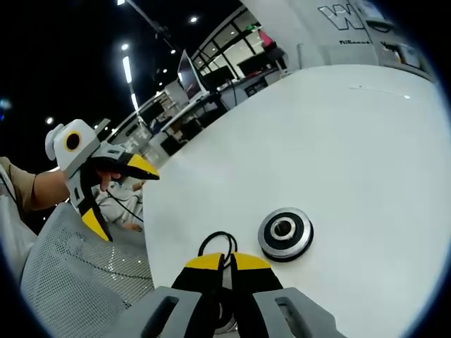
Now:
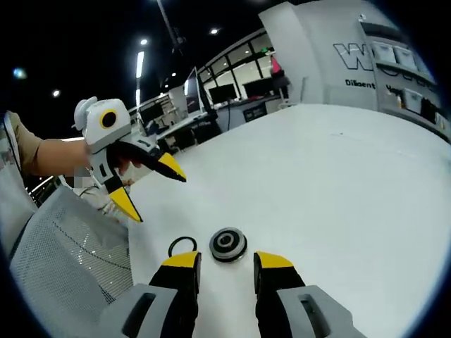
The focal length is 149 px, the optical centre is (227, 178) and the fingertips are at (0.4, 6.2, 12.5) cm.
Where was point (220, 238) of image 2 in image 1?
[273, 226]
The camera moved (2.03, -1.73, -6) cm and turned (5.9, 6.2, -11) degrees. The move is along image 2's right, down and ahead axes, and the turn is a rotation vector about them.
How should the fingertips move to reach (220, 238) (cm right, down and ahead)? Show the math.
Same point in image 1: (273, 226)
Lens distortion: too large to triangulate
Estimated depth ≈ 16.3 cm
Right of the camera ≈ -0.8 cm
Down from the camera ≈ 6.9 cm
From the fingertips = (right, down, depth) − fingertips = (-0.8, 6.9, 16.3) − (0.4, 6.2, 12.5) = (-1.2, 0.7, 3.8) cm
Between the fingers? no
